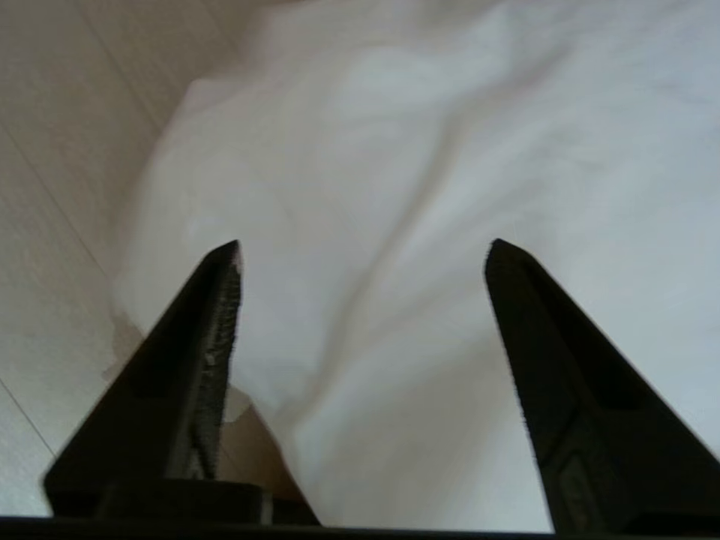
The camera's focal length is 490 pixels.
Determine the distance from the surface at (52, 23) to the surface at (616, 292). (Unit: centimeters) 87.1 cm
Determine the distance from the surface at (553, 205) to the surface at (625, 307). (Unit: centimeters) 9.2 cm
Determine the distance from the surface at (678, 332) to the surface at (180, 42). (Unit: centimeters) 81.8 cm
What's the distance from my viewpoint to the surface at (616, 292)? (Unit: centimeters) 37.3 cm
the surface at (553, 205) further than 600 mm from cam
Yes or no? no
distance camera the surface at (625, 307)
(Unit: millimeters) 373 mm
